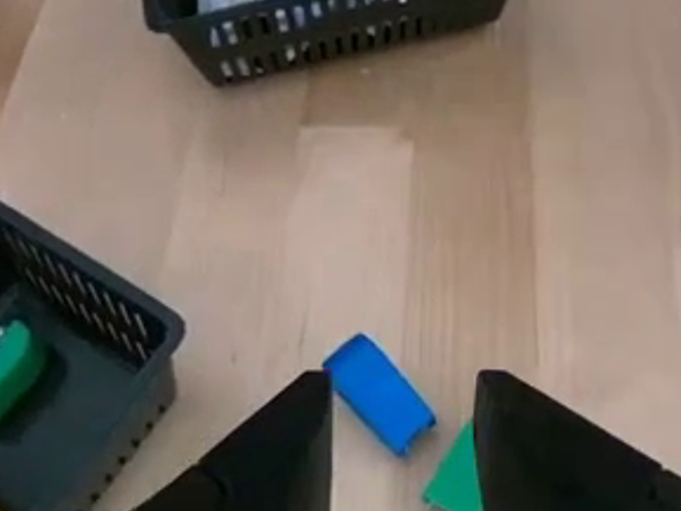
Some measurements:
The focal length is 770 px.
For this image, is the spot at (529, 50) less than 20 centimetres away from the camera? No.
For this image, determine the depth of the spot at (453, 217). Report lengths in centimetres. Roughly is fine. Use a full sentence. The depth of the spot at (453, 217) is 29 centimetres.
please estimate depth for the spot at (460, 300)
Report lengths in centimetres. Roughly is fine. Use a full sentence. The photo places the spot at (460, 300) at a depth of 28 centimetres.
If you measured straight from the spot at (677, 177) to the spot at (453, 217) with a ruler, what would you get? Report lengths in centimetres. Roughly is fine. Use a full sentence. A straight line from the spot at (677, 177) to the spot at (453, 217) would be 9 centimetres long.
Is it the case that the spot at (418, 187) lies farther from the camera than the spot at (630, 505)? Yes.
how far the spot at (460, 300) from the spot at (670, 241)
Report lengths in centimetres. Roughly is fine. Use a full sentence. The direct distance between the spot at (460, 300) and the spot at (670, 241) works out to 8 centimetres.
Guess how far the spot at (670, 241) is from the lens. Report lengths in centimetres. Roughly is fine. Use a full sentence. The spot at (670, 241) appears at a camera distance of 28 centimetres.
